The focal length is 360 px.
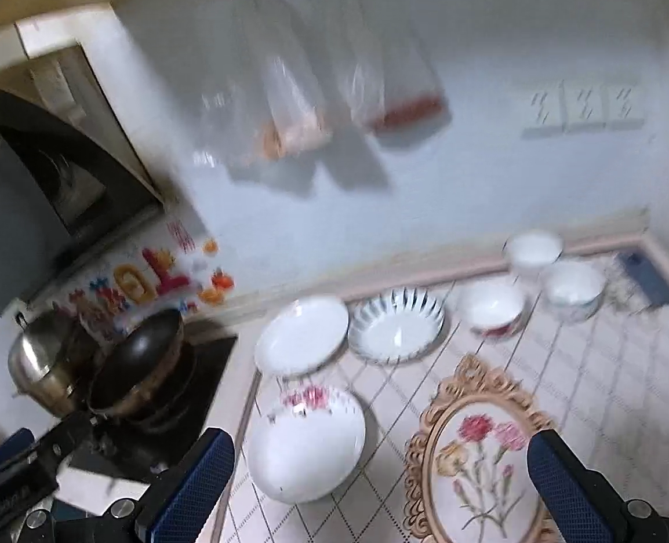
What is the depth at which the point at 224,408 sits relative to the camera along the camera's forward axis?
65.7 cm

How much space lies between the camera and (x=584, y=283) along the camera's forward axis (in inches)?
19.60

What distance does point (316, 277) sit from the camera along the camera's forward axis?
804 mm

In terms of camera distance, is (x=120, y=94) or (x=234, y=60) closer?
(x=234, y=60)

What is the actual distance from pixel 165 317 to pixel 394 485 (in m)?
0.64

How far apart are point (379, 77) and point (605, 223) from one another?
53.7 cm

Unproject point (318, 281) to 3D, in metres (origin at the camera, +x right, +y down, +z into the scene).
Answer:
(-0.036, 0.022, 0.804)

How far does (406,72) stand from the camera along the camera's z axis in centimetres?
48.6

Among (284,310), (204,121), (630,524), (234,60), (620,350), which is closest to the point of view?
(630,524)

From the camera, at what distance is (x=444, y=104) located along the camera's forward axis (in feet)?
1.76

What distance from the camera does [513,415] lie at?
0.41 meters

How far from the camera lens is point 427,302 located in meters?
0.66

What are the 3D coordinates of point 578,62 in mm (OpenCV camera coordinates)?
(388, -384, 425)

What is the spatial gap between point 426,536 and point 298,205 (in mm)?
606

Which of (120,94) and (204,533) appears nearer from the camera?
(204,533)

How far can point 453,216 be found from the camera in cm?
66.3

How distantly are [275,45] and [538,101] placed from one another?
43.2cm

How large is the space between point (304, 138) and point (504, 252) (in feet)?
1.33

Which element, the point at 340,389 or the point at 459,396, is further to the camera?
the point at 340,389

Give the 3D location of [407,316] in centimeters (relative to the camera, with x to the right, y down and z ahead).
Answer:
(13.7, 8.4, 65.7)

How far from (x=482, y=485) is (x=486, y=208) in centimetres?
49.5

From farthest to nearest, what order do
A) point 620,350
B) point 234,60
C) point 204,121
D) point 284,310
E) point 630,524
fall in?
point 284,310, point 204,121, point 234,60, point 620,350, point 630,524

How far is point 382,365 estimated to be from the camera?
587 mm
